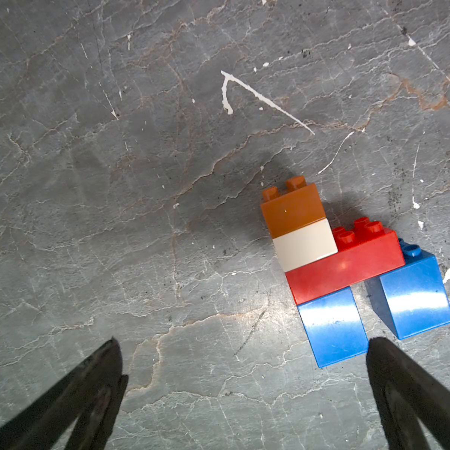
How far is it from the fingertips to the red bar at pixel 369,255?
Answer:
8.3cm
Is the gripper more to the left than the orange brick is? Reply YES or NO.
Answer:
YES
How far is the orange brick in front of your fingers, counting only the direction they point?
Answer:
6.0cm
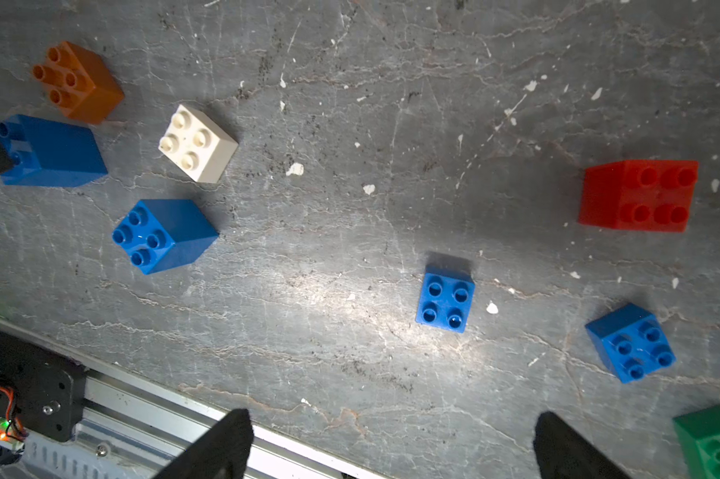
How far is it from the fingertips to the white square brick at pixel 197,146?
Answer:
18.8cm
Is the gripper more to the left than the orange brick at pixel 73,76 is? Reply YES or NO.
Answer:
NO
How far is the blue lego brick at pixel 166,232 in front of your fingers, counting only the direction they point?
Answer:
9.9cm
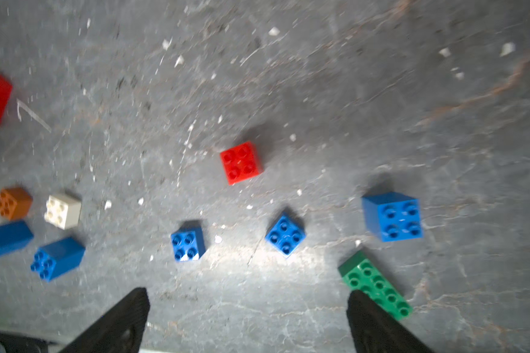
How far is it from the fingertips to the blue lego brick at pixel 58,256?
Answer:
29.9cm
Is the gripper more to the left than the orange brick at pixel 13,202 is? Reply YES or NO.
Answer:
NO
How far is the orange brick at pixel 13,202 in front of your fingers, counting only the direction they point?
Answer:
18.0cm
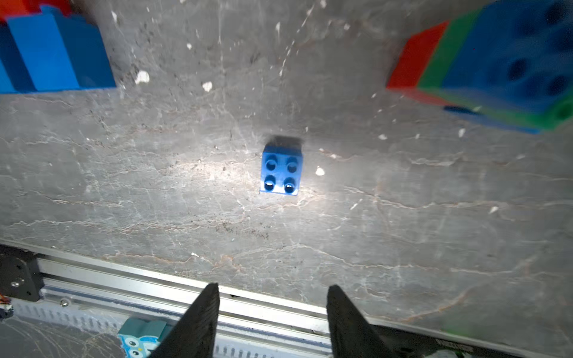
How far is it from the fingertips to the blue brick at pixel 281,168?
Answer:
8.5cm
